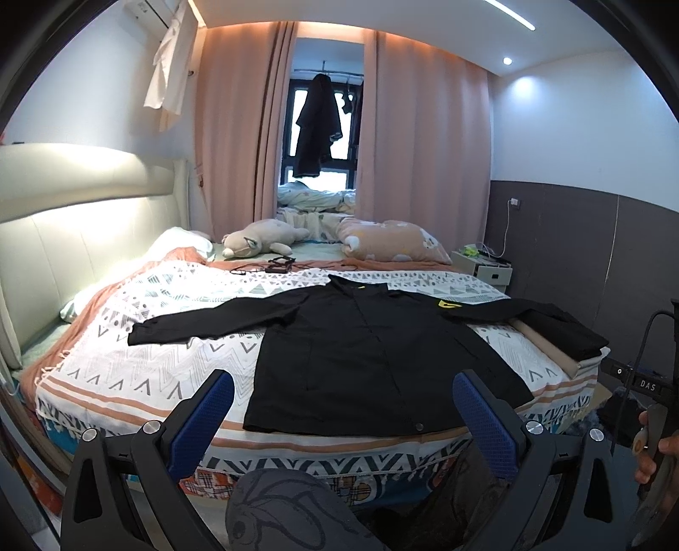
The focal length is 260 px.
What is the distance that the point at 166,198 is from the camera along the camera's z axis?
4.696 ft

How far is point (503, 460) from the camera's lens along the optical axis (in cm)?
6.2

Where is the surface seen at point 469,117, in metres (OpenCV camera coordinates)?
(1.190, -1.626, 1.769)

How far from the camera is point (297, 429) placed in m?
0.365

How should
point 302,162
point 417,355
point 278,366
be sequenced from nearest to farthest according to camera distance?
point 278,366, point 417,355, point 302,162

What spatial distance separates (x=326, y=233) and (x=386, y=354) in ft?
5.263

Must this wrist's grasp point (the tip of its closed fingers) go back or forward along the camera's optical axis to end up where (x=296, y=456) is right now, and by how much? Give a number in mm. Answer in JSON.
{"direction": "forward", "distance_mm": 229}

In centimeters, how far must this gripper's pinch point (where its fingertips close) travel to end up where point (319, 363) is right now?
41.7

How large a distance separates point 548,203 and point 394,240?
52.64 inches

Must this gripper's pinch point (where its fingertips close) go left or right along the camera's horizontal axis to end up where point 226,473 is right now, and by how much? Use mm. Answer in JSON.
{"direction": "left", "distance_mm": 190}

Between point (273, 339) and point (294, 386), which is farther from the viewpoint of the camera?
point (273, 339)

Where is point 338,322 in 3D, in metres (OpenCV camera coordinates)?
(-0.003, 0.079, 0.730)

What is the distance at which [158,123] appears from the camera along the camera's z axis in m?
1.207

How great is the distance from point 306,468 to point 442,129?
2.420 meters

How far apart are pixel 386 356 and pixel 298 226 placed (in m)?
1.640

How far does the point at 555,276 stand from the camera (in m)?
1.454

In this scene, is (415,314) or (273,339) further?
(415,314)

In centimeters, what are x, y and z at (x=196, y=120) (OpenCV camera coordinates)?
(-113.3, -137.2, 149.0)

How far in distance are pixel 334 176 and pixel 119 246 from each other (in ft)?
7.879

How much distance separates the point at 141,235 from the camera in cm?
110.2

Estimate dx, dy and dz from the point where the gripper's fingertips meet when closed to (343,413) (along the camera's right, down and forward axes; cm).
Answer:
(0.6, 16.2, 27.1)

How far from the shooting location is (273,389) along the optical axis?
17.21 inches

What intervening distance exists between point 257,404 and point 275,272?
83.5 cm

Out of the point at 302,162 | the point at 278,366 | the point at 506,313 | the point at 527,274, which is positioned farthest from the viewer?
the point at 302,162

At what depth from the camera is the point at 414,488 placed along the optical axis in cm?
47.3

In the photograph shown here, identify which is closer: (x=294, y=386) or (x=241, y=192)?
(x=294, y=386)

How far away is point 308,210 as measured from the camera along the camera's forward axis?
2.082 metres
